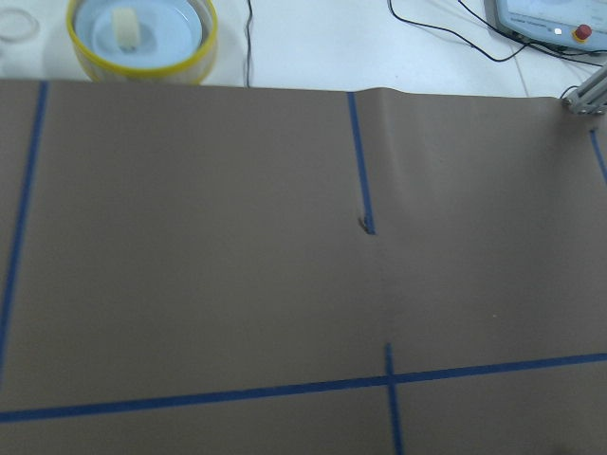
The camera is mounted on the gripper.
The spot at (x=327, y=411) or the spot at (x=276, y=170): which one is farther away from the camera?
Answer:
spot at (x=276, y=170)
Estimate, in the real 3D scene, the distance from the spot at (x=288, y=183) to the spot at (x=9, y=412). In cm, please. Round it.
Answer:
38
Compute the depth of the spot at (x=9, y=412) in camera coordinates. In cm, please. Round it.
Answer:
41
Can you measure the spot at (x=452, y=371) to the spot at (x=327, y=411)? In cm, please. Round it.
Answer:
16
How far away from the viewer does the spot at (x=285, y=399) sit? In cm, please. Round it.
Answer:
46
How far is the spot at (x=285, y=399) away from the spot at (x=276, y=170)? In cm, please. Round it.
Answer:
27
Check whether the distance from the camera to the spot at (x=288, y=183) exceeds 90 centimetres. True or false?
Answer:
false
